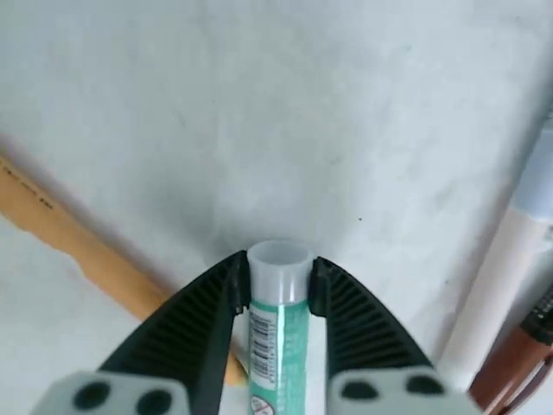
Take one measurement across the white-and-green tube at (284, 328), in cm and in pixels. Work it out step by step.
Physical size ≈ 2.0 cm
Endpoints: (248, 328), (308, 328)
Size in the image = 308 - 248 = 60 px
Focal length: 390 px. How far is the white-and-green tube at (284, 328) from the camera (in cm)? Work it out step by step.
Distance from the camera = focal length · physical size / size in the image = 390 · 2.0 / 60 = 13.0 cm
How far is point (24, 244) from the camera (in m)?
0.137
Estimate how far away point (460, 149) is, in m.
0.133
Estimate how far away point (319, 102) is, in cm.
12.5
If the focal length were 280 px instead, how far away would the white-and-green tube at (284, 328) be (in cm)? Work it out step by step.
Distance from the camera = focal length · physical size / size in the image = 280 · 2.0 / 60 = 9.3 cm
